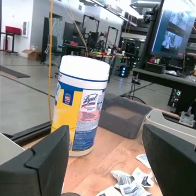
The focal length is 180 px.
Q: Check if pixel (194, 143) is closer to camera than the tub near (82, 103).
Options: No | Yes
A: No
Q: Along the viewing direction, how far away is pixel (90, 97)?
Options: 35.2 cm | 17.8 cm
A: 35.2 cm
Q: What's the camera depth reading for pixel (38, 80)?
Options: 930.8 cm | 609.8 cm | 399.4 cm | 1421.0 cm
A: 399.4 cm
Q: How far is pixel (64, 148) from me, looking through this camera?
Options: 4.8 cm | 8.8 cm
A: 8.8 cm
